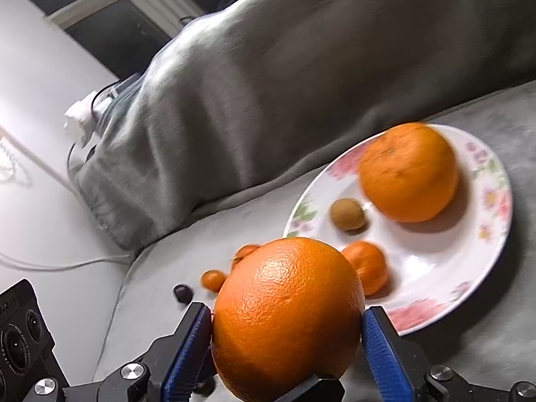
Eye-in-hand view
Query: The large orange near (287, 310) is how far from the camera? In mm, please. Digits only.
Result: 102
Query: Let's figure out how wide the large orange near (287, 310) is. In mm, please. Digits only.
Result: 60
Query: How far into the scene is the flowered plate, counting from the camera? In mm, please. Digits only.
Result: 189
